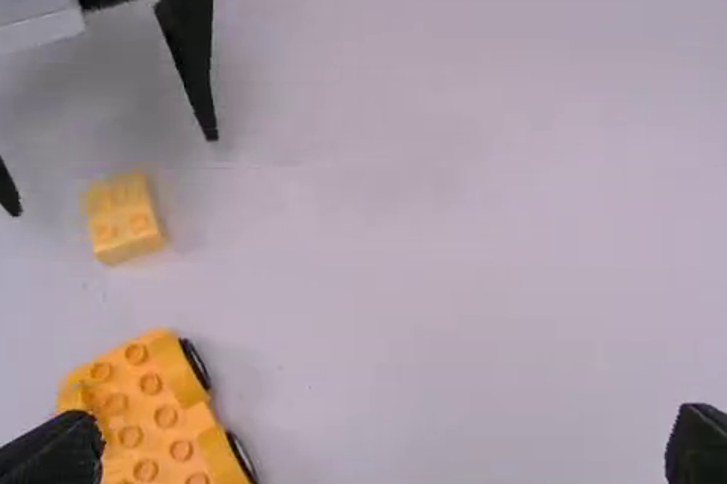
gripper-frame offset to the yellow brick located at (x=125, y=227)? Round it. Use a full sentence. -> The hand-frame displacement from the fingertips to the yellow brick located at (x=125, y=227) is 13 centimeters to the left, 6 centimeters down and 20 centimeters forward.
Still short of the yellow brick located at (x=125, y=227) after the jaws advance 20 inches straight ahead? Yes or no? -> no
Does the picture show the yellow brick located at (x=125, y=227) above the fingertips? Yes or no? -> Yes.
